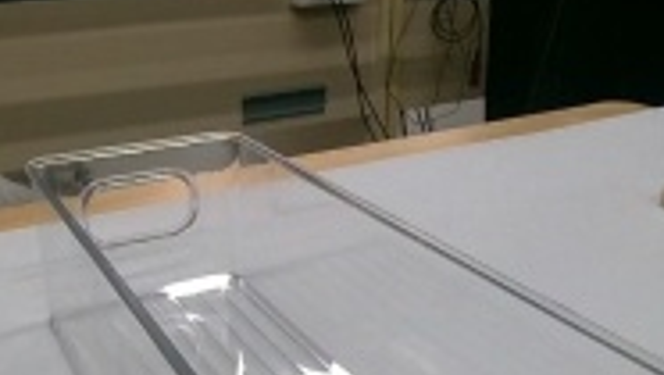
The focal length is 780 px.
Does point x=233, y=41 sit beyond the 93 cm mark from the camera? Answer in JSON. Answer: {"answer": true}
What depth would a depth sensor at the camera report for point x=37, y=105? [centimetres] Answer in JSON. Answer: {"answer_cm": 143.1}
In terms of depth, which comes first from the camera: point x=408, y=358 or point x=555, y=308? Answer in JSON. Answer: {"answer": "point x=555, y=308"}
